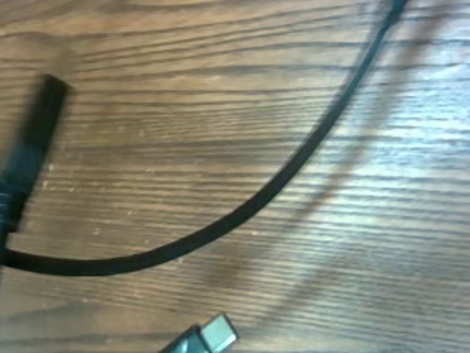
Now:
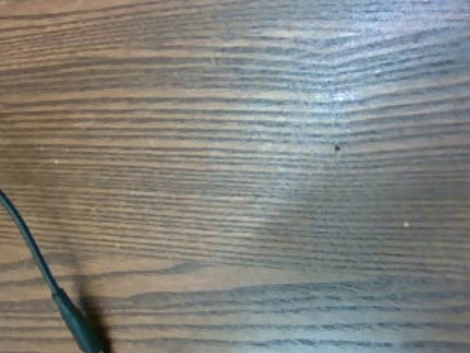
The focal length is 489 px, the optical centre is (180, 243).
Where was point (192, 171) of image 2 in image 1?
[414, 253]
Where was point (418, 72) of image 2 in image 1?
out of view
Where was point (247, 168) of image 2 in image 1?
out of view
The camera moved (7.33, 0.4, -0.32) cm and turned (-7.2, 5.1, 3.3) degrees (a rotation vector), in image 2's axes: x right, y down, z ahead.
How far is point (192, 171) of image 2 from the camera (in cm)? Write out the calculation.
In image 1: (414, 253)
Lens distortion: small
Corrected for the turn = (414, 253) rotated by (7.2, -5.1, -3.3) degrees = (362, 180)
Parallax in x = 362 − 192 = 170 px
Pixels from centre = 362 − 180 = 182 px
Depth = (focal length × move right − pixels from centre × move ahead) / parallax = (489 × 7.33 − 182 × (-0.32)) / 170 = (3584.37 − (-58.24)) / 170 = 3642.61 / 170 = 21.4 cm
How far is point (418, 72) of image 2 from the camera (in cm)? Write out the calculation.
In image 1: out of view, so can't triangulate
Depth ≈ 17.1 cm
